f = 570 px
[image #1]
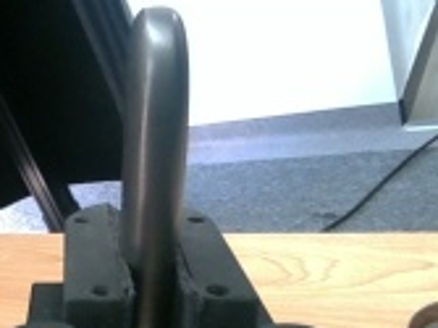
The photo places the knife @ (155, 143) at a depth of 8.0 cm.
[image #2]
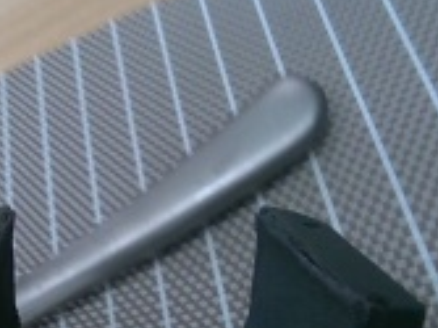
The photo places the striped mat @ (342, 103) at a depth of 13.5 cm.
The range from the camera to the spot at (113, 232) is 12.8 cm.
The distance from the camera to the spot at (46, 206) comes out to 14.4 cm.
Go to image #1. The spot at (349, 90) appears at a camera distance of 180.3 cm.
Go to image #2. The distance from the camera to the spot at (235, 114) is 14.1 cm.
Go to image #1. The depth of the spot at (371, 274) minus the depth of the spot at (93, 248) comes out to 29.8 cm.
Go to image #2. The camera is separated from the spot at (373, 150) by 12.8 cm.
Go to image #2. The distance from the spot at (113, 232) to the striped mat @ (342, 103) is 5.7 cm.
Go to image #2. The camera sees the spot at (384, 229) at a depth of 12.0 cm.
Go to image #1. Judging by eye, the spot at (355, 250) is 41.1 cm from the camera.
